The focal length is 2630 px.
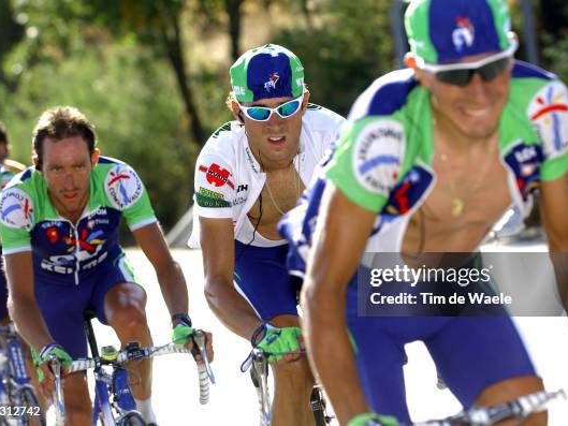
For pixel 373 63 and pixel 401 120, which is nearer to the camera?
pixel 401 120

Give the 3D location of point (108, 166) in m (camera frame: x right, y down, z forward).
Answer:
(-0.91, -0.24, 13.68)

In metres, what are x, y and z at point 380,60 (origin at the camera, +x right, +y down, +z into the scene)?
(1.84, -2.90, 50.12)

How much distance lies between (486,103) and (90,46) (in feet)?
180

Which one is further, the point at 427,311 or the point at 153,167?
the point at 153,167

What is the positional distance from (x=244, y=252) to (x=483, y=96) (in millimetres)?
5260

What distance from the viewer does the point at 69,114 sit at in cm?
1343

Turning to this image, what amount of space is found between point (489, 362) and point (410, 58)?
1084 mm

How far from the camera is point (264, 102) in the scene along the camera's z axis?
11946 mm

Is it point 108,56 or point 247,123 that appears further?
point 108,56

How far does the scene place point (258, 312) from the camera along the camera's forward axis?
40.7 feet

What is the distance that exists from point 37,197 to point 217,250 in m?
1.73

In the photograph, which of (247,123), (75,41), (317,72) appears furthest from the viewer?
(75,41)

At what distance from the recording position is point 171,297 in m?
13.0

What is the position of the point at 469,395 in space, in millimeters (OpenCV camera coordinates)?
(613, 602, 8684)

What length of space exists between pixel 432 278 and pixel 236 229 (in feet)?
11.1

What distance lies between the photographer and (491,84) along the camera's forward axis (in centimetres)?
780

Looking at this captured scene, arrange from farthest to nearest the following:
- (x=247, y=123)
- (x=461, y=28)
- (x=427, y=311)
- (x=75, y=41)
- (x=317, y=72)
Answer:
(x=75, y=41) → (x=317, y=72) → (x=247, y=123) → (x=427, y=311) → (x=461, y=28)

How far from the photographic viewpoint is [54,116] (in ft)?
43.9

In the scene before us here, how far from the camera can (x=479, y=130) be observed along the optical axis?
7934 millimetres

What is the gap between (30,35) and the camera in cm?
5816

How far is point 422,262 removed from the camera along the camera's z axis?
30.0 ft

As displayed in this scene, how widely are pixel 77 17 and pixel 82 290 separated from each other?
129 feet
